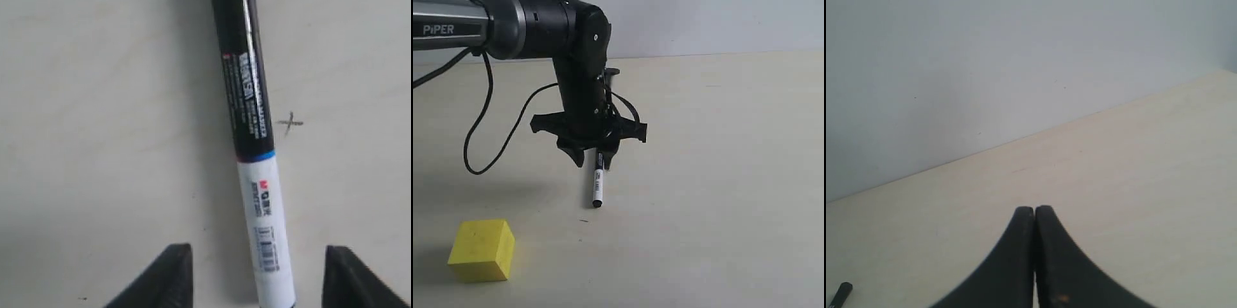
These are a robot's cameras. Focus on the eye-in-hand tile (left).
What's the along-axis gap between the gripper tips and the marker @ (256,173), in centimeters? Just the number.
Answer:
4.2
